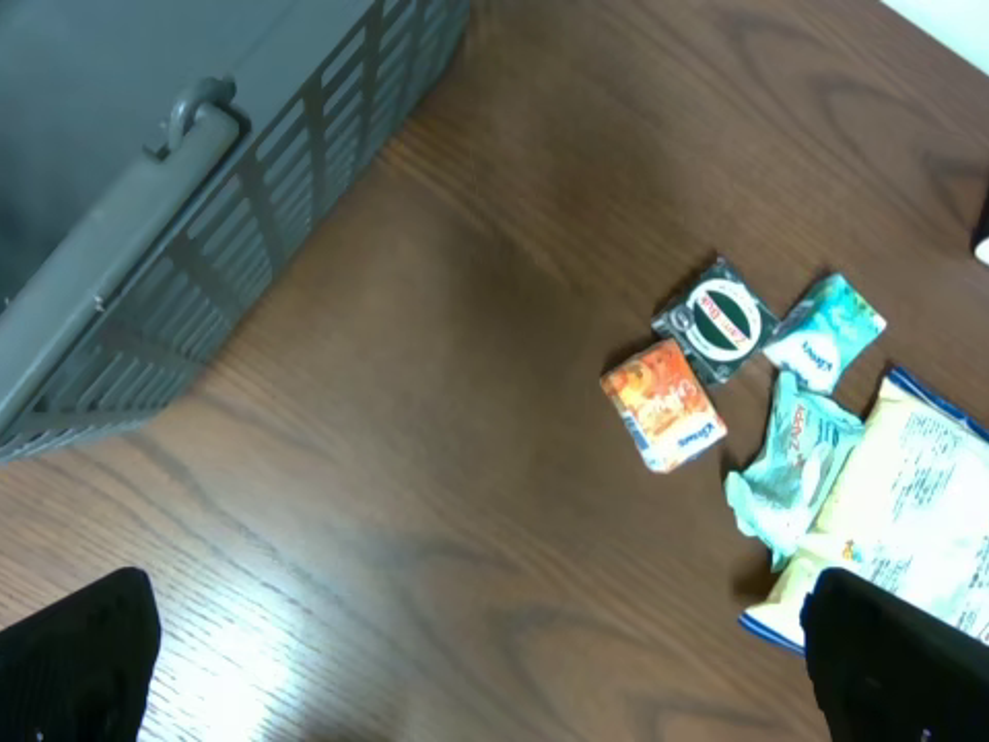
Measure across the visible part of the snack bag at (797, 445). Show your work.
Actual span ≈ 10.9 cm
Edge pixels: (746, 533), (826, 396)
Span in pixels = √((826 - 746)² + (533 - 396)²) = 159 px
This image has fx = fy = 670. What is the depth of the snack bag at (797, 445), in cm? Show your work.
Depth = focal length · actual span / span in pixels = 670 · 10.9 / 159 = 45.9 cm
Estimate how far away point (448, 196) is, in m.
0.46
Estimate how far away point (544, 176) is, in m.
0.47
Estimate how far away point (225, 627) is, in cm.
40.4
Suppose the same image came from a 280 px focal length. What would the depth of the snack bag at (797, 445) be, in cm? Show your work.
Depth = focal length · actual span / span in pixels = 280 · 10.9 / 159 = 19.2 cm
